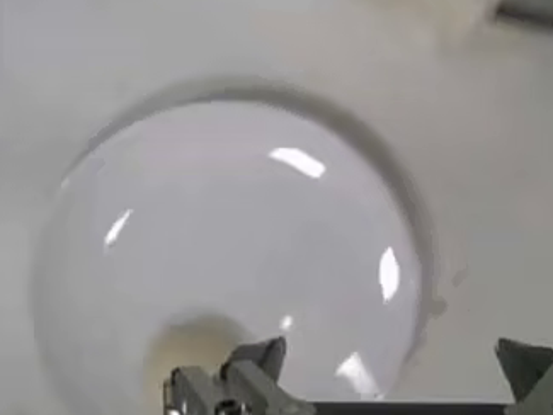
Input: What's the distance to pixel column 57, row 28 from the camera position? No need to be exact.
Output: 0.47 meters
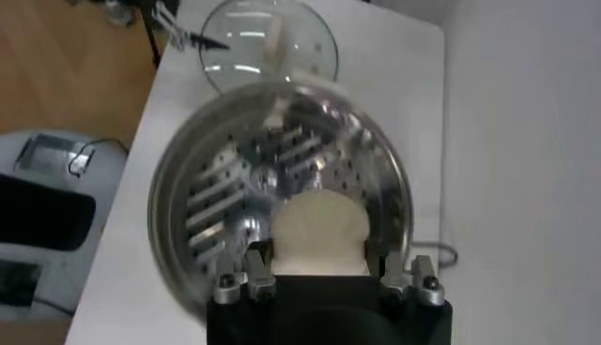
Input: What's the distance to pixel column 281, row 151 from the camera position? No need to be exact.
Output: 0.43 meters
